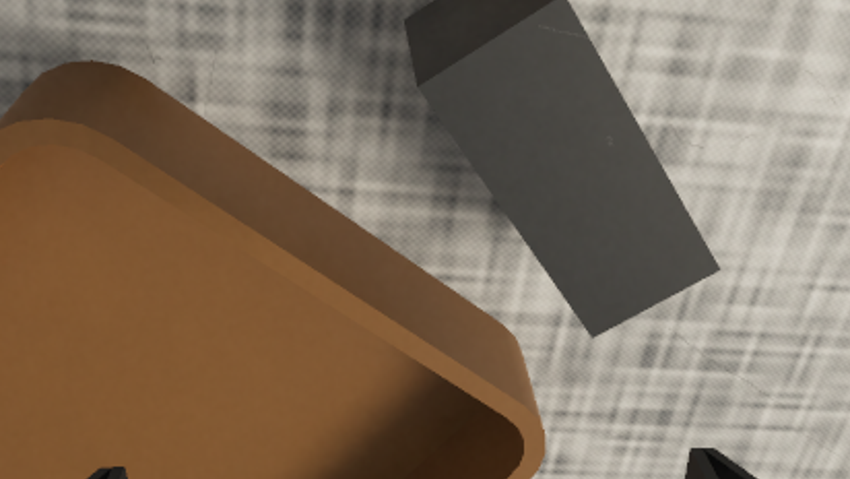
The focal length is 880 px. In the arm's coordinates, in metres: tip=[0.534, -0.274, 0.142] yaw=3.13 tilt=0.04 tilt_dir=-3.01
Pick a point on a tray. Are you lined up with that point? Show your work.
Tray: pixel (182, 366)
Where the gripper would land: (383, 184)
Gap right in the picture: about -0.049 m
Gap up in the picture: about -0.043 m
Picture right, in the arm's axes = (cos(yaw), sin(yaw)) = (cos(3.13), sin(3.13)) = (-1.000, 0.012)
Picture up, in the arm's axes = (-sin(yaw), cos(yaw)) = (-0.012, -1.000)
Move = gap right * picture right + gap up * picture up = -0.049 * (-1.000, 0.012) + (-0.043) * (-0.012, -1.000) = (0.050, 0.042) m
New position = tip + move = (0.534, -0.274) + (0.050, 0.042) = (0.584, -0.232) m
Distance to move = sqrt(0.050^2 + 0.042^2) = 0.065 m
Lined up (within 0.02 m)? 0.065 >= 0.02, so no
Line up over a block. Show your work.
Block: pixel (556, 141)
Where the gripper would land: (383, 184)
Gap right in the picture: about 0.028 m
Gap up in the picture: about 0.025 m
Picture right, in the arm's axes = (cos(yaw), sin(yaw)) = (cos(3.13), sin(3.13)) = (-1.000, 0.012)
Picture up, in the arm's axes = (-sin(yaw), cos(yaw)) = (-0.012, -1.000)
Move = gap right * picture right + gap up * picture up = 0.028 * (-1.000, 0.012) + 0.025 * (-0.012, -1.000) = (-0.028, -0.025) m
New position = tip + move = (0.534, -0.274) + (-0.028, -0.025) = (0.506, -0.299) m
Distance to move = sqrt((-0.028)^2 + (-0.025)^2) = 0.038 m
Lined up before the move (within 0.02 m)? 0.038 >= 0.02, so no
